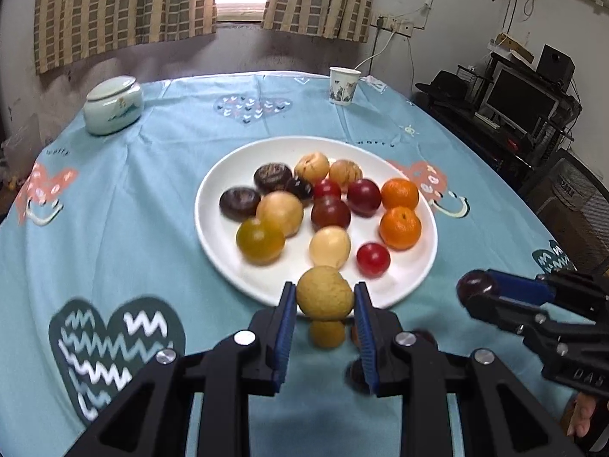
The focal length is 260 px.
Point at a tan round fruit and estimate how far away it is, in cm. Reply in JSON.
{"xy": [324, 299], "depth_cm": 10.8}
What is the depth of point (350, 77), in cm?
51.8
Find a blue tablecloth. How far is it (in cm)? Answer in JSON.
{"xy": [153, 190], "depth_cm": 27.4}
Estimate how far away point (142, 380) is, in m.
0.052
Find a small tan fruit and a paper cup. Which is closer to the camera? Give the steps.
Small tan fruit: pixel (327, 333), depth: about 18.2 cm
Paper cup: pixel (344, 86), depth: about 53.1 cm
Comparison: 18.2 < 53.1
Closer to the camera: small tan fruit
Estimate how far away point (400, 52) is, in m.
1.139
